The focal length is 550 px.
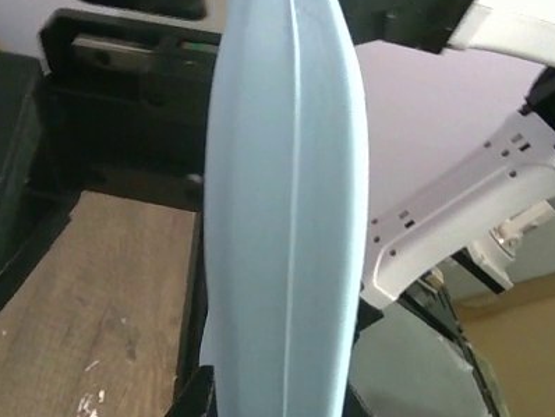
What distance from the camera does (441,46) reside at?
0.28 m

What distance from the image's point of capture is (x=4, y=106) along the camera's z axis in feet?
0.52

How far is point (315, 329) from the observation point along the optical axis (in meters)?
0.06

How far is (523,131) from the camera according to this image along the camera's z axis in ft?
1.37

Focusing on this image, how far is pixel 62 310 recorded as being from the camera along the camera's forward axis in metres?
0.43

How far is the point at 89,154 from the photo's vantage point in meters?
0.20

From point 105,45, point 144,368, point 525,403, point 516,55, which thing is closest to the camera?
point 105,45

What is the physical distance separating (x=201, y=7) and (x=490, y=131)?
2.332 ft

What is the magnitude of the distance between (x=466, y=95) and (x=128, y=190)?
0.64 meters

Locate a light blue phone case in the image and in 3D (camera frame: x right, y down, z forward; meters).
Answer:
(287, 208), at (0.001, 0.000, 0.058)

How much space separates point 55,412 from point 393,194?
1.945 feet

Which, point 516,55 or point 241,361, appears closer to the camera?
point 241,361

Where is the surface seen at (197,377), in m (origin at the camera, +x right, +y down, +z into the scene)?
(-0.013, 0.026, 0.086)

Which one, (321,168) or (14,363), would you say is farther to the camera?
(14,363)

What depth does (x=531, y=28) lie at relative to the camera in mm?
297

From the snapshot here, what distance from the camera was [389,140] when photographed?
0.78m

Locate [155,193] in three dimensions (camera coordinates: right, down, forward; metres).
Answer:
(-0.047, -0.006, 0.210)

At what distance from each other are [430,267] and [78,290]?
0.961ft
